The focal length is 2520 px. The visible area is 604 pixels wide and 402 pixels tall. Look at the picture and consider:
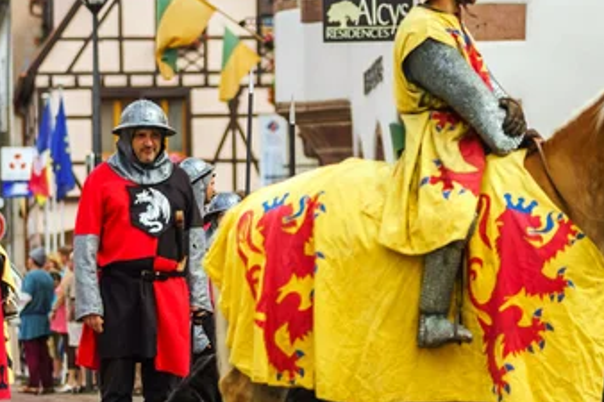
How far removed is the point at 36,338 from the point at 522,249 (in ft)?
80.9

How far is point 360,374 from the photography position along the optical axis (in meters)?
11.8

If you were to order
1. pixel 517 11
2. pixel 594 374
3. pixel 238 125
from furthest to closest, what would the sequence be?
pixel 238 125, pixel 517 11, pixel 594 374

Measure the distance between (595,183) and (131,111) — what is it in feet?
11.1

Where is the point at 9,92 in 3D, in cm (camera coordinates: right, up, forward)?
(-906, 338, 7806)

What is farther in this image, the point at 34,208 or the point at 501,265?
the point at 34,208

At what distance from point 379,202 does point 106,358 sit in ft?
8.91

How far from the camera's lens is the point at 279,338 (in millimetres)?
12112

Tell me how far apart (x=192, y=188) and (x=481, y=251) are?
321cm

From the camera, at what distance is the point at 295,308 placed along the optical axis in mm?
12072

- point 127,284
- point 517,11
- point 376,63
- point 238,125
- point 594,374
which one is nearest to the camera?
point 594,374

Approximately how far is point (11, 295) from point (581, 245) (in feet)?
14.4

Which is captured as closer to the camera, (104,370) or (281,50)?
(104,370)

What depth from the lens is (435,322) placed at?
11533mm

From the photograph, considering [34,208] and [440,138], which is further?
[34,208]

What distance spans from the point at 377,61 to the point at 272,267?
17101 millimetres

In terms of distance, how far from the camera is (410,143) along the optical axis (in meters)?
11.8

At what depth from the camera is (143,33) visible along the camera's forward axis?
61.0 meters

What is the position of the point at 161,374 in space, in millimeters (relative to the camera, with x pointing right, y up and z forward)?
(-789, -975, 14176)

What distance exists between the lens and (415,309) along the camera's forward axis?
11.7m

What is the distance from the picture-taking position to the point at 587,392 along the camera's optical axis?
1145 centimetres

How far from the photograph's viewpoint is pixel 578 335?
11486mm

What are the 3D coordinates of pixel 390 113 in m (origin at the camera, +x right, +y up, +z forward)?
(0.99, 0.98, 28.07)
